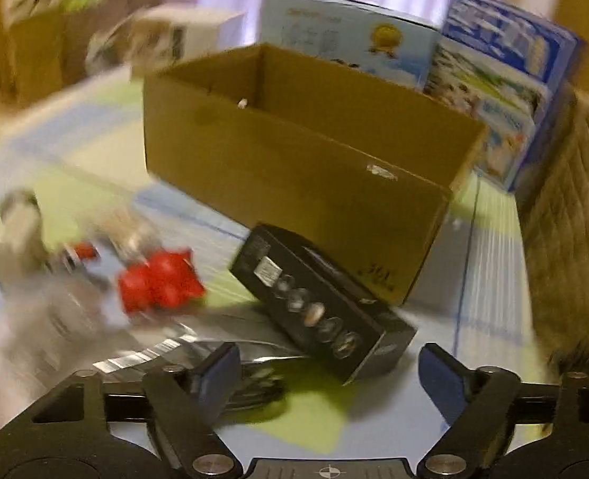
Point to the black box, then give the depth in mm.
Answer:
[324, 307], 266 mm

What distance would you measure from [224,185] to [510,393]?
349 millimetres

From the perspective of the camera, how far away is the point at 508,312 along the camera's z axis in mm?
379

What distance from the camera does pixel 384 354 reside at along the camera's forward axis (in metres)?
0.261

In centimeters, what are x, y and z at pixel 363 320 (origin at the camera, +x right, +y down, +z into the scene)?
(4.4, 5.2, 25.2)

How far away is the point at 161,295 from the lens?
0.983 ft

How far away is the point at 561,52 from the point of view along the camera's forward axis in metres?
0.406

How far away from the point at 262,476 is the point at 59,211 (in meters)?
0.459

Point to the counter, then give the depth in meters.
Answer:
[383,418], 0.275 meters

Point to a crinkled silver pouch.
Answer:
(154, 355)

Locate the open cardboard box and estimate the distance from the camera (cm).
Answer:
(298,159), 32.4 cm

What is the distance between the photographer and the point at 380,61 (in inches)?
21.86

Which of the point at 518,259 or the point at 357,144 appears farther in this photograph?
the point at 357,144

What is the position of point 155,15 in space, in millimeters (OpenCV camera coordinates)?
(-252, -394, 591)

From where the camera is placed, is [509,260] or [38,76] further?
[38,76]

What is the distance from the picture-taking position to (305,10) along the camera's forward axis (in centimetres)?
53.3

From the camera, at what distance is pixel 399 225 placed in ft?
1.002

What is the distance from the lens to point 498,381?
8.0 cm

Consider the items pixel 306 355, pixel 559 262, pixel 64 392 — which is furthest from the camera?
pixel 559 262

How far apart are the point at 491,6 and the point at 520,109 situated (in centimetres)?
16.8

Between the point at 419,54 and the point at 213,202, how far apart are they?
380mm
